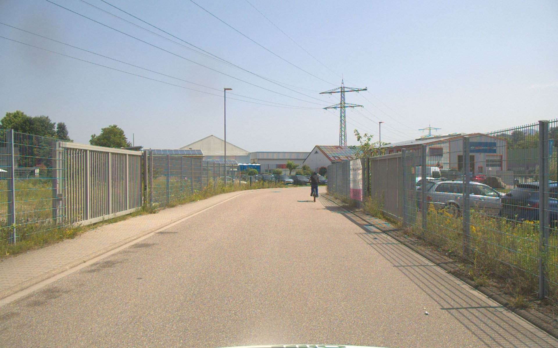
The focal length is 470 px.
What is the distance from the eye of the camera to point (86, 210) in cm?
1207

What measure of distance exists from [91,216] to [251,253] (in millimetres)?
5717

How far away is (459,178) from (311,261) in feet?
10.2

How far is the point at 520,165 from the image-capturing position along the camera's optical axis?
20.9 ft

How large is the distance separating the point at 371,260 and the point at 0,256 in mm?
6116

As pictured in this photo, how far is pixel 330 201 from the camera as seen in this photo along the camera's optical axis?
2538 centimetres

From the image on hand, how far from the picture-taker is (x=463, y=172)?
841 cm

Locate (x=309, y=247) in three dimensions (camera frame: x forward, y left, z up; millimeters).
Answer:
(9613, -529, -1488)

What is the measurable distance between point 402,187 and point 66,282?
10.1 meters

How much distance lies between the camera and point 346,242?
1046cm

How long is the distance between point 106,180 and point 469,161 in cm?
981

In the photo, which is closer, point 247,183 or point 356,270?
point 356,270

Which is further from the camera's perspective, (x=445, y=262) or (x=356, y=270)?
(x=445, y=262)

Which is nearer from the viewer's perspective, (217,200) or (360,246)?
(360,246)

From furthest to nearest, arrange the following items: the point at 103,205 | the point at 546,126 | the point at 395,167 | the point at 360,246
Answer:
the point at 395,167, the point at 103,205, the point at 360,246, the point at 546,126

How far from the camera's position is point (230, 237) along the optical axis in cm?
1083

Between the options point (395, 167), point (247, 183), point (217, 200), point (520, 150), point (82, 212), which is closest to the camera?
point (520, 150)

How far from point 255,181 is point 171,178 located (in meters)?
25.3

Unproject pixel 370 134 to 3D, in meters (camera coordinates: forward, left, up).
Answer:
(20.96, -3.87, 1.58)

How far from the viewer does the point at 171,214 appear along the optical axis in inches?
640

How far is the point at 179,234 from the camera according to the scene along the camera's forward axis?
36.7ft

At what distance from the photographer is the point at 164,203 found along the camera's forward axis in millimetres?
18879

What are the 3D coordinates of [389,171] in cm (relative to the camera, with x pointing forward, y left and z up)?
(1580, -355, 0)
